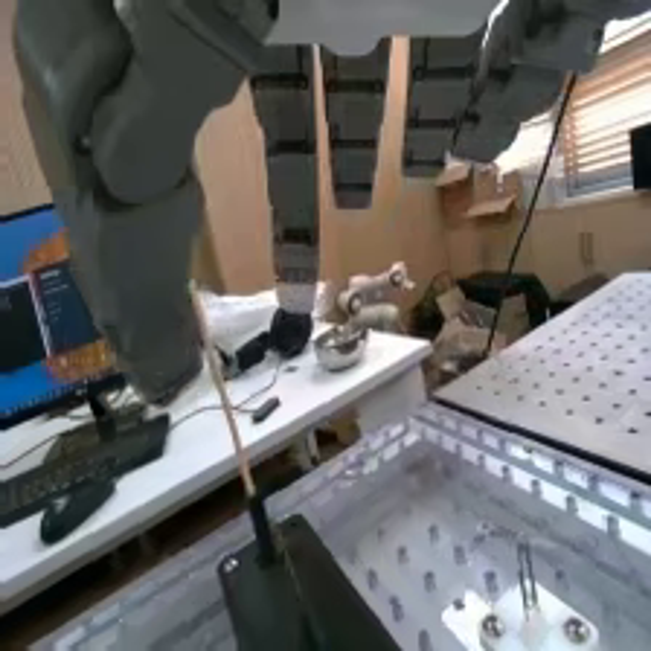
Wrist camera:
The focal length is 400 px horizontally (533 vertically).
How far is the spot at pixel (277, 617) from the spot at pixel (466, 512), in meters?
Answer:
0.14 meters
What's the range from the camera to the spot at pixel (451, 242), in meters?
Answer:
3.37 meters
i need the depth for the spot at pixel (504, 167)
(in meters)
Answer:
2.92 meters
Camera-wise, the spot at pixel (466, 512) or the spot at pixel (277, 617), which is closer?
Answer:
the spot at pixel (277, 617)
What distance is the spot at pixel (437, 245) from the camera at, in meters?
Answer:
3.32 meters
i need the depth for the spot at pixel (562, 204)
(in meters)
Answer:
2.67 meters
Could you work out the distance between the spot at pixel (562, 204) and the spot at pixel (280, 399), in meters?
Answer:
2.62 meters
